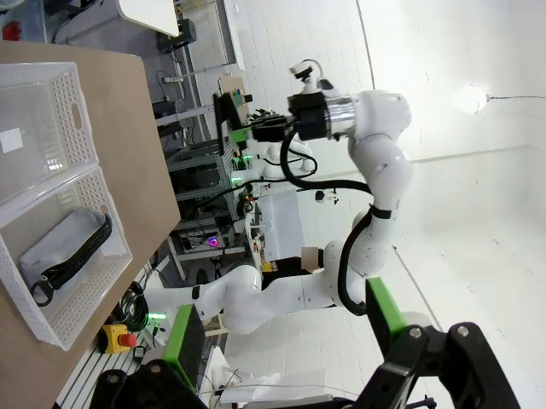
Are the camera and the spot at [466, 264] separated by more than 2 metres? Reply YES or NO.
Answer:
YES
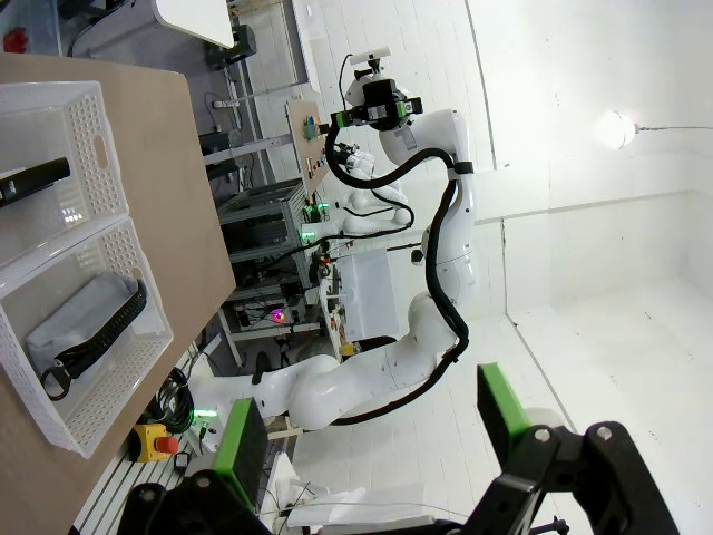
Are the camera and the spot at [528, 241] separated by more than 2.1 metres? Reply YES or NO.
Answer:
YES
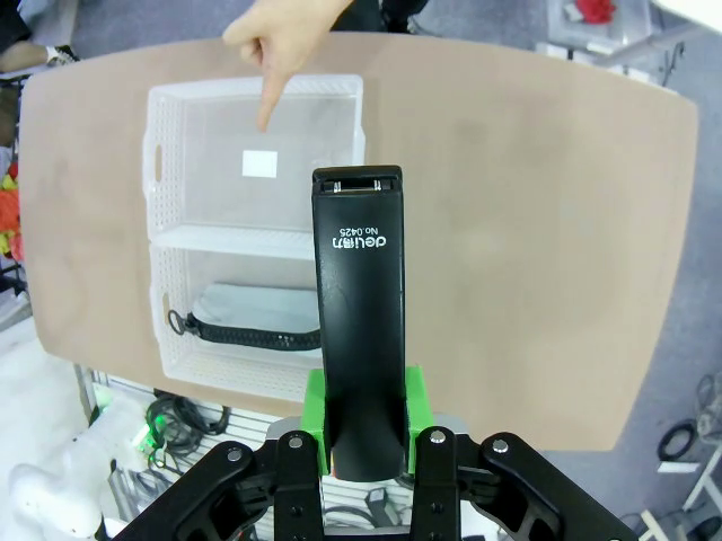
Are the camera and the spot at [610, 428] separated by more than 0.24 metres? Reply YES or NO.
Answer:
YES
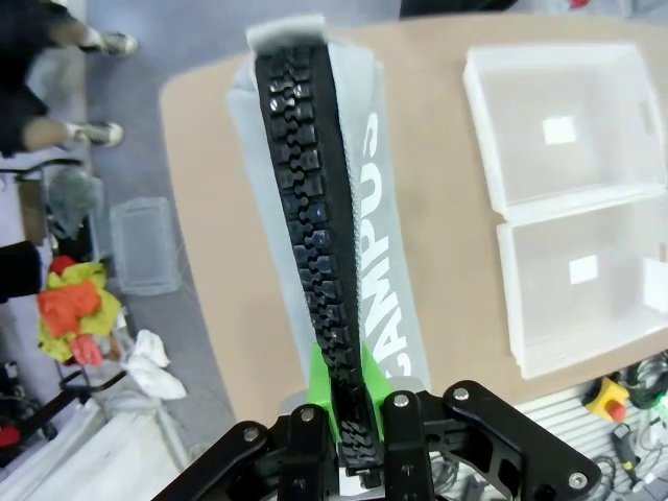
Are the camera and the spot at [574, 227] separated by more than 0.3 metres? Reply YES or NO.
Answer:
YES
